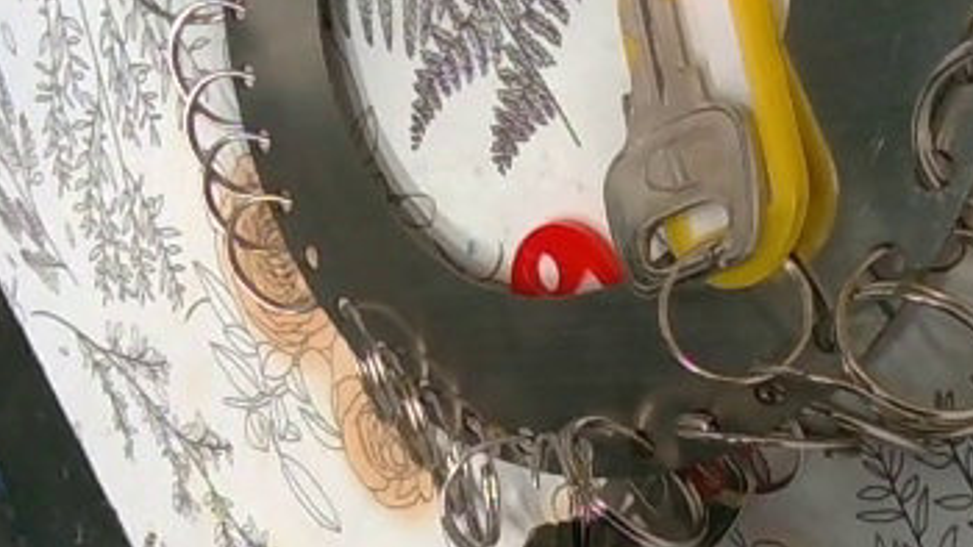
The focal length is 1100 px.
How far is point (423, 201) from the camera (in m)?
0.178
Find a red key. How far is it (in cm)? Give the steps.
Pixel: (579, 254)
Edge pixels: (567, 223), (567, 295)
Apparent span = 295 − 223 = 72 px
Physical span ≈ 1.1 cm
Depth = focal length × physical span / apparent span = 1100 × 1.1 / 72 = 16.8 cm
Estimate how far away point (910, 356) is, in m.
0.131
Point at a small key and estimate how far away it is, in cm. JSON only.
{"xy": [685, 159], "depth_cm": 13.1}
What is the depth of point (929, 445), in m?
0.132
